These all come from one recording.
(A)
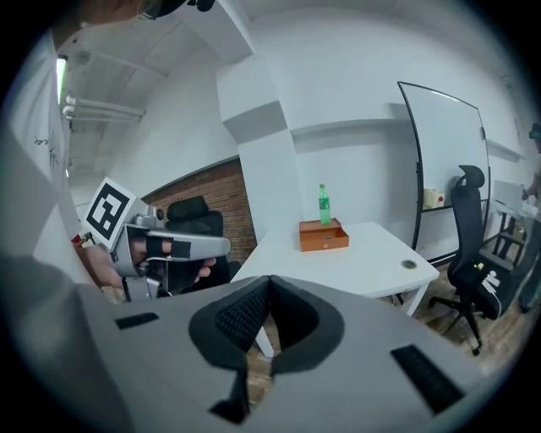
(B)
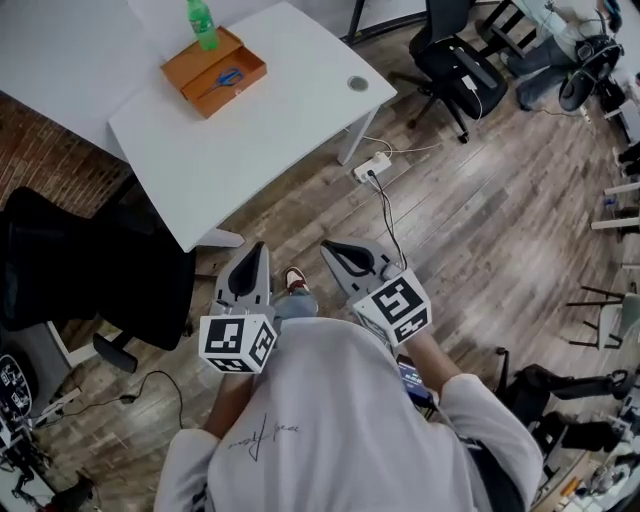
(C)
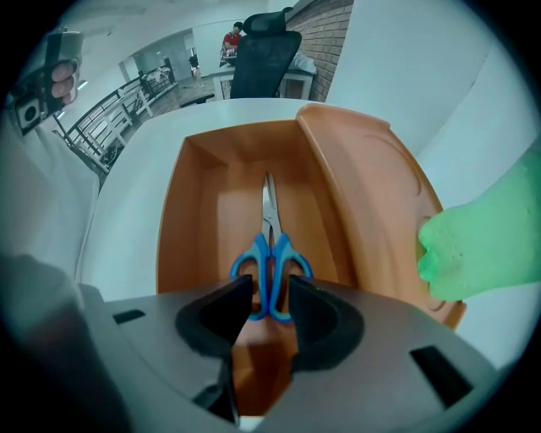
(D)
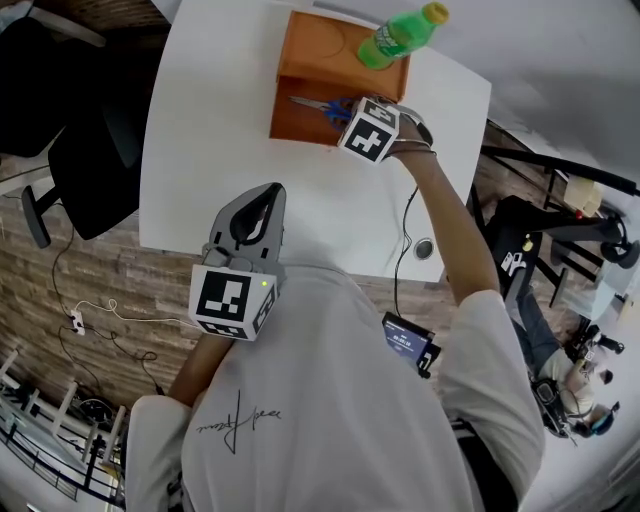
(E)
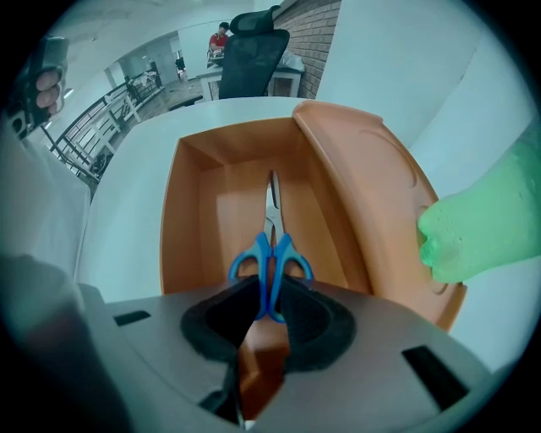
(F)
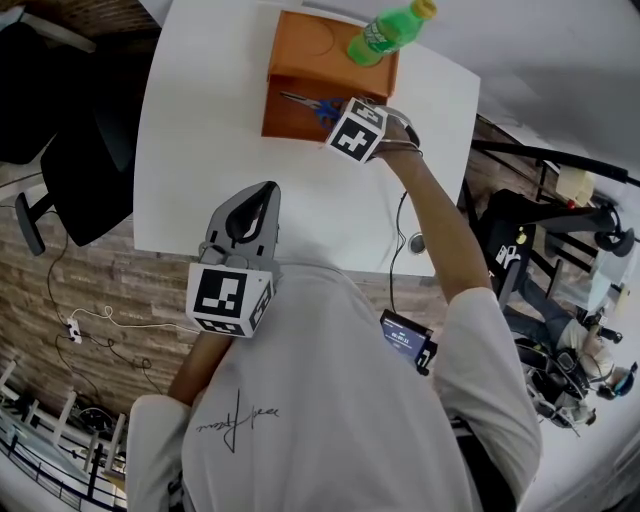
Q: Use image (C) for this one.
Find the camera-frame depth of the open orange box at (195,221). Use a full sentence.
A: The camera sees the open orange box at (195,221) at a depth of 12.3 cm.
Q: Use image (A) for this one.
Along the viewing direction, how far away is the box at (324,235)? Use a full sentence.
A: The picture puts the box at (324,235) at a depth of 69.8 cm.
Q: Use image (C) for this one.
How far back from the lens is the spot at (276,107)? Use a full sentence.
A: Judging by eye, the spot at (276,107) is 25.5 cm from the camera.
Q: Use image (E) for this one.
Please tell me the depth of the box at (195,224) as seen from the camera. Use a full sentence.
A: From where the picture was taken, the box at (195,224) is about 11.8 cm away.
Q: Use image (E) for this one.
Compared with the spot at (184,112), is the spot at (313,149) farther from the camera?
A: No.
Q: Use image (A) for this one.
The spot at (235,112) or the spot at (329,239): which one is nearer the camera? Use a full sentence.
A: Looking at the spot at (235,112) and the spot at (329,239), what sits nearer the lens is the spot at (329,239).
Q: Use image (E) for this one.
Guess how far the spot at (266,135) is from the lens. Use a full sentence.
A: Relative to the camera, the spot at (266,135) sits at a depth of 13.1 cm.
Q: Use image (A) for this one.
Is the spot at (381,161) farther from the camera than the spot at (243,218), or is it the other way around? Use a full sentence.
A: Checking the spot at (381,161) against the spot at (243,218), the farther from the camera turns out to be the spot at (243,218).
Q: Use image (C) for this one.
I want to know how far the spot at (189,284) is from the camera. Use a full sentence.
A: Measured from the camera, the spot at (189,284) is 10.6 cm away.
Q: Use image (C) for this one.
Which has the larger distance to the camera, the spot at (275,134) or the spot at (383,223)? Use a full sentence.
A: Measured from the camera, the farther of the spot at (275,134) and the spot at (383,223) is the spot at (275,134).
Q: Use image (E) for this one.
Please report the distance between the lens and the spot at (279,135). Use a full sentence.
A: The spot at (279,135) appears at a camera distance of 13.3 cm.
